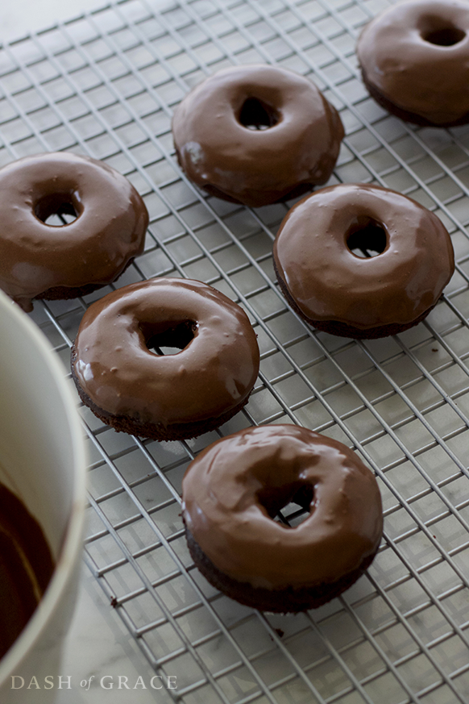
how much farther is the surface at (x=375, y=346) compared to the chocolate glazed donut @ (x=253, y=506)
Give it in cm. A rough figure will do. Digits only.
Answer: 8
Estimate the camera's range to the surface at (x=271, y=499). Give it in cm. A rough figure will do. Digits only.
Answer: 43
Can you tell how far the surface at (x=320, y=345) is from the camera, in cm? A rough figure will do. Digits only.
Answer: 50
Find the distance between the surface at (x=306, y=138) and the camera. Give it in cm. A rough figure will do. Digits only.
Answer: 52
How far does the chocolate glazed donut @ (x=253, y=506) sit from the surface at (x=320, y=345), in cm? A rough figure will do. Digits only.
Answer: 11
